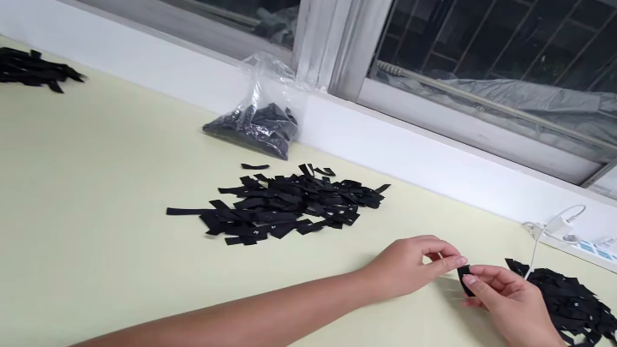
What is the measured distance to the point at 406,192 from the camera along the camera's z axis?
0.568 meters

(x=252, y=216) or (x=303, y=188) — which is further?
(x=303, y=188)

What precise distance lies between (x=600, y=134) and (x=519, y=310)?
793 mm

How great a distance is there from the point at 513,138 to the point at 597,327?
541 mm

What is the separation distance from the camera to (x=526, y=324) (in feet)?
0.643

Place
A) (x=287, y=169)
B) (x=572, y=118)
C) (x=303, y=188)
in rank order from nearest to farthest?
1. (x=303, y=188)
2. (x=287, y=169)
3. (x=572, y=118)

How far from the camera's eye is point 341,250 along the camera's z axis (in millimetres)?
364

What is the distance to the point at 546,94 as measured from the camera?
2.198 ft

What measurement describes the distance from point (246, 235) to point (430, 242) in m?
0.235

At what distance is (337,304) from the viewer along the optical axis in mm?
229

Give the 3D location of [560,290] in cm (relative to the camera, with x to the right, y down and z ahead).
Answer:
(37.7, 23.0, 29.9)

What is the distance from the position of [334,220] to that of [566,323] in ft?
1.337

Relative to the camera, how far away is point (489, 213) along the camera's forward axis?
21.64 inches

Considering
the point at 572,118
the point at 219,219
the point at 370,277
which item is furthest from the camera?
the point at 572,118

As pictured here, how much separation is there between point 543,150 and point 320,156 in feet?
1.782

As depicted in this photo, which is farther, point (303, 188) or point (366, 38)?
point (366, 38)

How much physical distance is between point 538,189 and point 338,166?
46.4 cm

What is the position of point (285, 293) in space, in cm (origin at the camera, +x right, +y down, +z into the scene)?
(-2.3, 13.7, 23.3)

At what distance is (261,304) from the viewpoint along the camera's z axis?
0.726ft

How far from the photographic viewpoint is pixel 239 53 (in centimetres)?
80.4

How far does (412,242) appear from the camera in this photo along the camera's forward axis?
0.279 m

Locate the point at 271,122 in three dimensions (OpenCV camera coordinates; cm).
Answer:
(-6.5, -13.0, 64.1)

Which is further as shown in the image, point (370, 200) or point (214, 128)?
point (214, 128)
